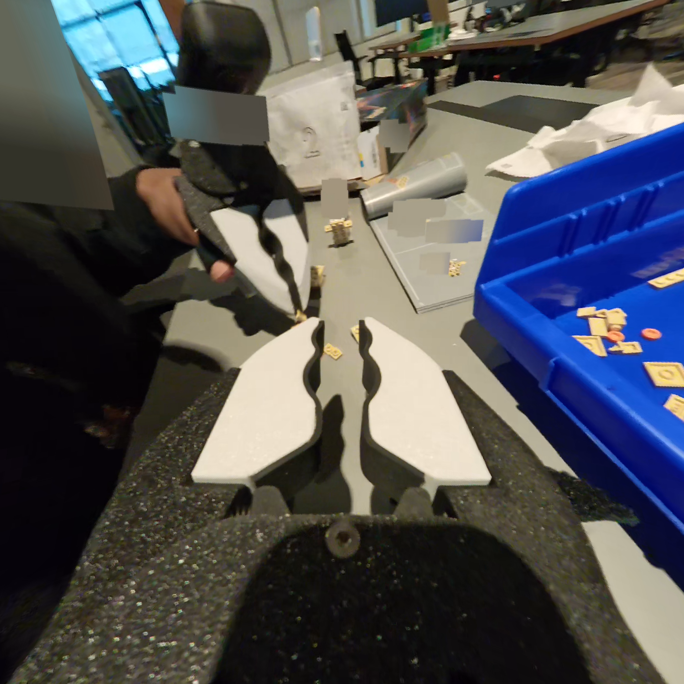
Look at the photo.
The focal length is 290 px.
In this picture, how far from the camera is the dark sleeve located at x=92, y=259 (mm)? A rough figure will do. around 291 mm
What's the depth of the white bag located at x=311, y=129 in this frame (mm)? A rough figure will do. around 456 mm
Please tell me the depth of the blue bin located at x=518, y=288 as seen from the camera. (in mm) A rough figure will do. around 179 mm
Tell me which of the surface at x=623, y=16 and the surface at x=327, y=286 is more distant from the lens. the surface at x=623, y=16
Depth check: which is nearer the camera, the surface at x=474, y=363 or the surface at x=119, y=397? the surface at x=474, y=363
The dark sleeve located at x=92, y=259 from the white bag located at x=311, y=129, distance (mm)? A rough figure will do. around 364 mm
